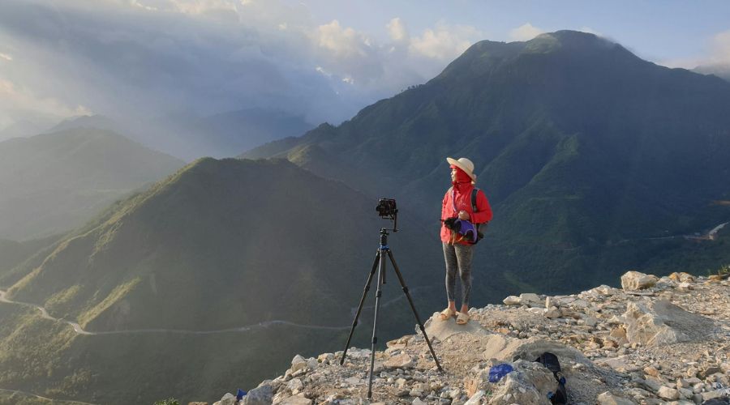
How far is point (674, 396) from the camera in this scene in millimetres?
5676

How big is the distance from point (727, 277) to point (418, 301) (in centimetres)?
6560

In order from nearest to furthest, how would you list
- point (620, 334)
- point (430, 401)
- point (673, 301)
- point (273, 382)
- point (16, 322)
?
point (430, 401), point (273, 382), point (620, 334), point (673, 301), point (16, 322)

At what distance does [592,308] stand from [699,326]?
2.24m

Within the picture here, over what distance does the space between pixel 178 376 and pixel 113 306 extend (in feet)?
61.9

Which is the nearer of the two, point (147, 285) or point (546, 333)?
point (546, 333)

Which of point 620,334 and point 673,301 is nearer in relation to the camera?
point 620,334

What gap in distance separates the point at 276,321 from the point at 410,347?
6241 cm

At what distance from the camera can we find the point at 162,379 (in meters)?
52.9

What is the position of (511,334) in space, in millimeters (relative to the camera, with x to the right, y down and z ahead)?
(3148, 2851, 8719)

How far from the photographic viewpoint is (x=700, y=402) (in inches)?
222

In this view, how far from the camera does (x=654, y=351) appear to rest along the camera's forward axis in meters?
7.58

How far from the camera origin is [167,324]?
63.3 m

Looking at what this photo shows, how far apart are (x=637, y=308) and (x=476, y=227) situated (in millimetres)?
4318

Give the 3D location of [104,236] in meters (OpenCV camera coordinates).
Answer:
(-50.32, 6.50, 78.25)

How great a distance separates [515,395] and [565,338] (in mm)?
4739

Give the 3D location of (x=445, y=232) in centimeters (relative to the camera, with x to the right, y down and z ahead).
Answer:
(160, 59, 805)

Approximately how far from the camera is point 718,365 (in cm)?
668

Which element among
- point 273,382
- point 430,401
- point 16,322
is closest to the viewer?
point 430,401

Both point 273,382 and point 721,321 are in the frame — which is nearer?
point 273,382

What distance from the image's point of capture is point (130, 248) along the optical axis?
75.2m

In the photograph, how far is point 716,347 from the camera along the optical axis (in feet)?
24.7

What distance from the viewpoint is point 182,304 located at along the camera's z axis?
218 ft
